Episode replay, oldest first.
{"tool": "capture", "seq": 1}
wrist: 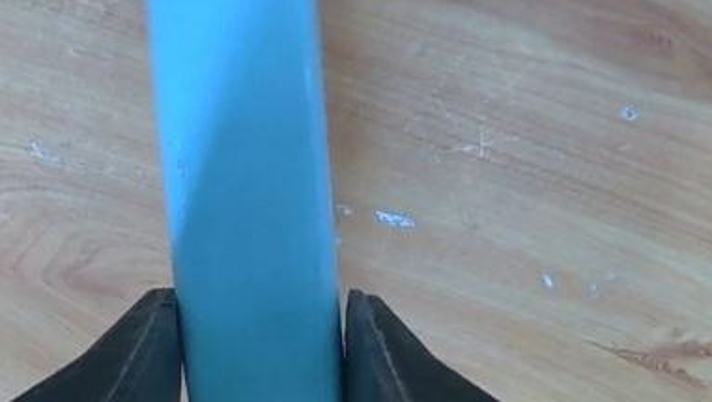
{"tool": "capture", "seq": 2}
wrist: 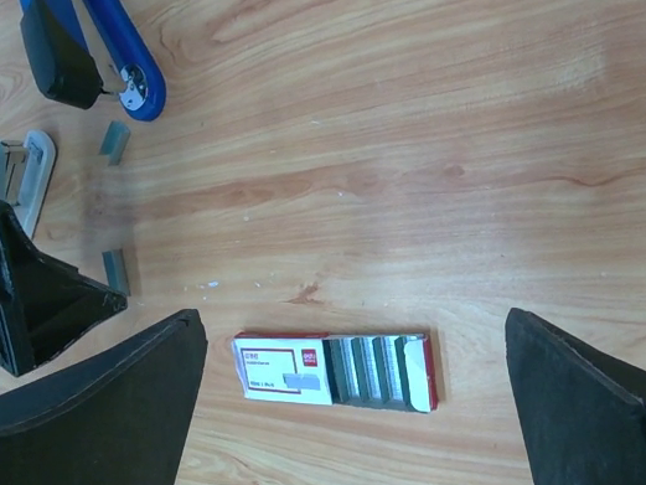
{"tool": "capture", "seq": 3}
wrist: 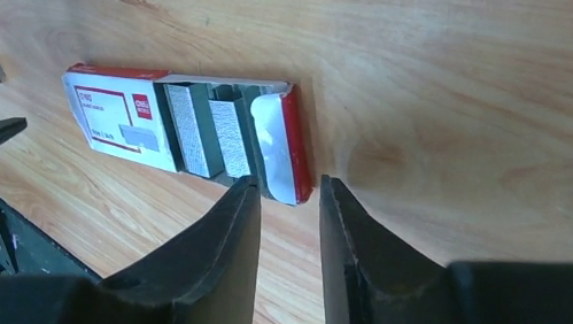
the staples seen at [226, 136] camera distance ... 16.7 cm
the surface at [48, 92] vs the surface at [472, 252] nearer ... the surface at [472, 252]
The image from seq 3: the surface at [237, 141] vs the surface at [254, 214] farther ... the surface at [237, 141]
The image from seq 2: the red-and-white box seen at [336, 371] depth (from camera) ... 29.3 cm
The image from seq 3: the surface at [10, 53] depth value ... 27.8 cm
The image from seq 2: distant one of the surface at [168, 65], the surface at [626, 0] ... the surface at [168, 65]
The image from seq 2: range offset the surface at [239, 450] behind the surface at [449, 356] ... 9.7 cm
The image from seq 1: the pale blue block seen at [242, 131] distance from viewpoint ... 12.8 cm
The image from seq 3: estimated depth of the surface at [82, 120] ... 22.6 cm
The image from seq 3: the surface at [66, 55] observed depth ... 23.5 cm
